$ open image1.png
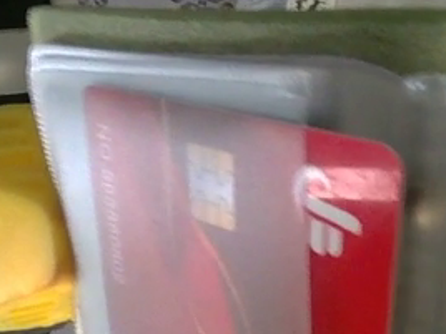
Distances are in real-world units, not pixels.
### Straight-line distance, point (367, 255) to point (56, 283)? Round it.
~7 cm

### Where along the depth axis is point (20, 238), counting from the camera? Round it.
About 12 cm from the camera.

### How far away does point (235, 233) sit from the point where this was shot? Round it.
About 9 cm from the camera.

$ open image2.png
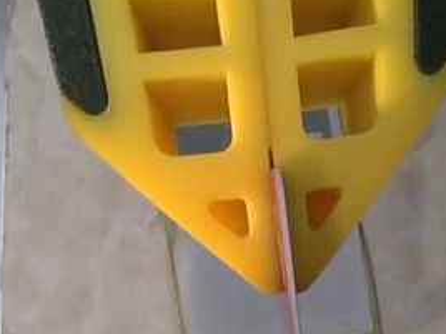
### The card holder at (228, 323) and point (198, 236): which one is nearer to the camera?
point (198, 236)

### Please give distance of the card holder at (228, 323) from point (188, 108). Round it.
Close to 25 cm.

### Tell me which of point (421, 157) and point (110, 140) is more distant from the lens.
Point (421, 157) is more distant.

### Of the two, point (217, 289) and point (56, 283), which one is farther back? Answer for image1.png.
point (56, 283)

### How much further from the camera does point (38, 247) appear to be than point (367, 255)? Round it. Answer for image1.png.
Point (38, 247) sits 4 cm further back.

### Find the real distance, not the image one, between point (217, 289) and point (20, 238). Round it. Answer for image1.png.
They're about 5 cm apart.

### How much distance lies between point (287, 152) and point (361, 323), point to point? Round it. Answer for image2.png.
Best guess: 27 cm.

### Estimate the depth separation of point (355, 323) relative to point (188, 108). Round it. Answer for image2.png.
Just about 24 cm.

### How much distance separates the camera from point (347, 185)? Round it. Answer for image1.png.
I'd estimate 8 cm.

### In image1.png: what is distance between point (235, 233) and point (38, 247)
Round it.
It comes to 5 cm.

